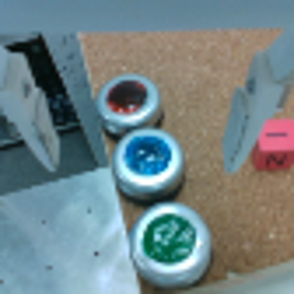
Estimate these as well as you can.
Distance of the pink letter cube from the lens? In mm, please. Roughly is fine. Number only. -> 332
